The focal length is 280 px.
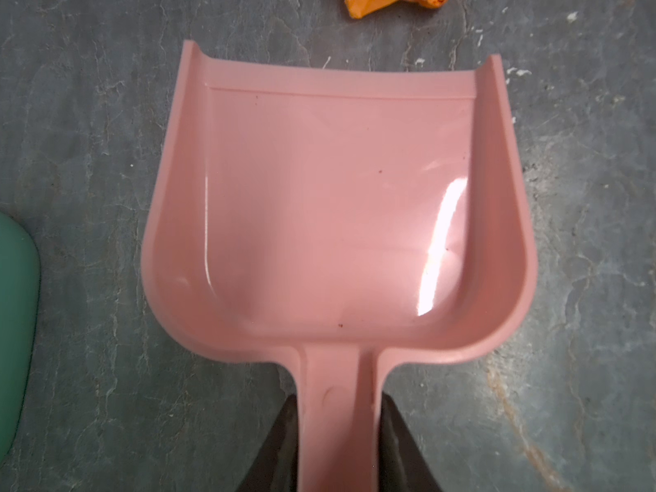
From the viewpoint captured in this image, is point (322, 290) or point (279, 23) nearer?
point (322, 290)

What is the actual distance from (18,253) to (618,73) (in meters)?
0.368

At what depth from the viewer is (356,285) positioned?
12.0cm

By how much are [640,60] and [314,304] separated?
0.684 ft

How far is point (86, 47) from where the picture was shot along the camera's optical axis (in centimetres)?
21.1

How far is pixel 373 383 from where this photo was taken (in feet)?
0.251

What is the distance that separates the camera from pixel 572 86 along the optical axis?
14.5 centimetres

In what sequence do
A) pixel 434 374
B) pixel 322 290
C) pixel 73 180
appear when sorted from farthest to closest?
pixel 73 180 → pixel 434 374 → pixel 322 290

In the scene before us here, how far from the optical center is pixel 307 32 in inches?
7.02

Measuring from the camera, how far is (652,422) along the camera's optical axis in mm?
124

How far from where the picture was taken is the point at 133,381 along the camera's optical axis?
0.178 metres

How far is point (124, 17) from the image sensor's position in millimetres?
207

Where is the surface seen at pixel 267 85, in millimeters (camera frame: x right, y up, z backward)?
(-28, 71, -132)

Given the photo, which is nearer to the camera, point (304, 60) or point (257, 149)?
point (257, 149)

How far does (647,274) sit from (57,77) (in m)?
0.391

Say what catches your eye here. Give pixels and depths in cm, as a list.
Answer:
- pink dustpan [332, 204]: 12.5 cm

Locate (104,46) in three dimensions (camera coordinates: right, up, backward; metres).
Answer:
(-0.161, 0.135, -0.208)

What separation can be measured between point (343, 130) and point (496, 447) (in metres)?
0.167
